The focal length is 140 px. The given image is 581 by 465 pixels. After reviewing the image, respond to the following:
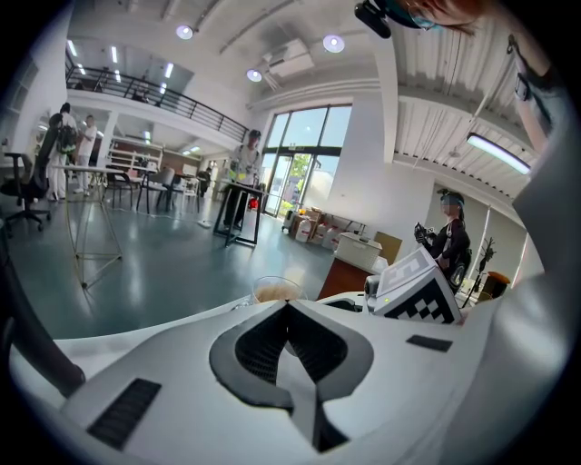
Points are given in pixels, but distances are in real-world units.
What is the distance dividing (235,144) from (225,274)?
6.180m

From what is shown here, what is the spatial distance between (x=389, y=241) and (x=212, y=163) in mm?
7760

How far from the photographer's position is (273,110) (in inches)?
185.58

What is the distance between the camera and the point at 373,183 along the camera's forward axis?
9.552 ft

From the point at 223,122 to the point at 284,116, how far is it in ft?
8.401

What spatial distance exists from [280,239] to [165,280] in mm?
2021

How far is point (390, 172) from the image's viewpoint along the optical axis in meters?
2.661

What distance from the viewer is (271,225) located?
140.78 inches

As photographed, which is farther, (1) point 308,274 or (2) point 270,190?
(2) point 270,190

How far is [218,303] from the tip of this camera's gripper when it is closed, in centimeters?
90.4

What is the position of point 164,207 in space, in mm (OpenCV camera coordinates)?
(-2461, -454, 2201)

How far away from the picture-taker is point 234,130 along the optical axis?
5.080 m

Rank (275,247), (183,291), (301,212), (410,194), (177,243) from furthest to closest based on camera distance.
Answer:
(301,212)
(410,194)
(275,247)
(177,243)
(183,291)

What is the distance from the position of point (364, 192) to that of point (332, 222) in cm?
108.9

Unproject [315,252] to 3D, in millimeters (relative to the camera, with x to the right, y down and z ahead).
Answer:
(509, 415, 2442)

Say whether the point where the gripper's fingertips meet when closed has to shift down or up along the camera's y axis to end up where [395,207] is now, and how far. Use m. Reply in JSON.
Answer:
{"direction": "up", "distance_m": 0.572}

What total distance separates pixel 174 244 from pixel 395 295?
168.1cm

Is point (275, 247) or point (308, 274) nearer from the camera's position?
point (308, 274)

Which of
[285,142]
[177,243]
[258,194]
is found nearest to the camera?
[177,243]

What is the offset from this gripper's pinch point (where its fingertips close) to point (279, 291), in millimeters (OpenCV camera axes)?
(-20, 39, 87)

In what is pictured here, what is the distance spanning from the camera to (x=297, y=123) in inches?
174.07

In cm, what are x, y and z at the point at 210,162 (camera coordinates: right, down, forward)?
(-390.0, -344.2, 600.3)

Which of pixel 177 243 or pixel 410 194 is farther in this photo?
pixel 410 194

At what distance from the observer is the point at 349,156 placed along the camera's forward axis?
318.0 centimetres

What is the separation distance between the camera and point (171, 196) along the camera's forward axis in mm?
2088

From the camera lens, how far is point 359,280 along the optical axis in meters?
0.786

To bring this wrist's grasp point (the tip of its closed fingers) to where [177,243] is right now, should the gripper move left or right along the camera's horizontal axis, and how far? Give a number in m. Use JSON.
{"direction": "left", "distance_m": 1.177}
